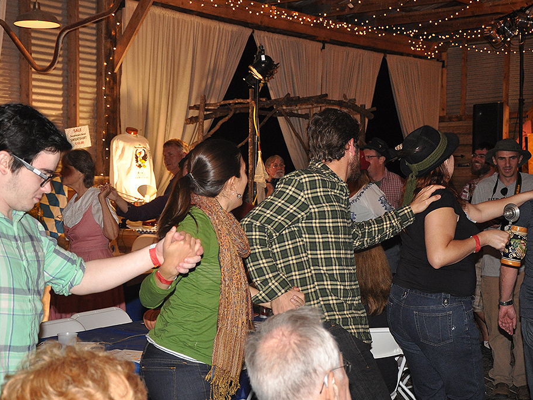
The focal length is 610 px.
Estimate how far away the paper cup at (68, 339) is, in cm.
290.4
